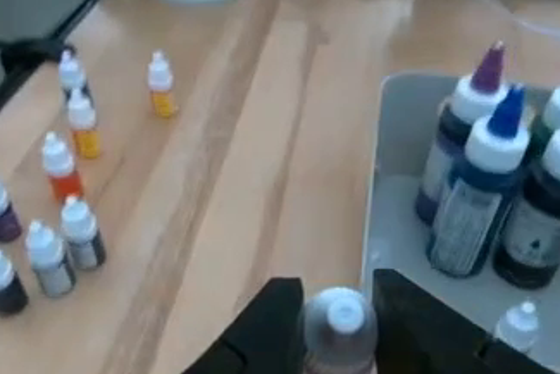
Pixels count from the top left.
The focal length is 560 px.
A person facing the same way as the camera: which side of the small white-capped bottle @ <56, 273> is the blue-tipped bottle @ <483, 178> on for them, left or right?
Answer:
right
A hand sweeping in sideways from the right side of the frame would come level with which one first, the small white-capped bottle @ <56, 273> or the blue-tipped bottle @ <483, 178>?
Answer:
the blue-tipped bottle
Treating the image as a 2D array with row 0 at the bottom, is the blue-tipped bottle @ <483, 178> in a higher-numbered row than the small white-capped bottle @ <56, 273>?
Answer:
yes
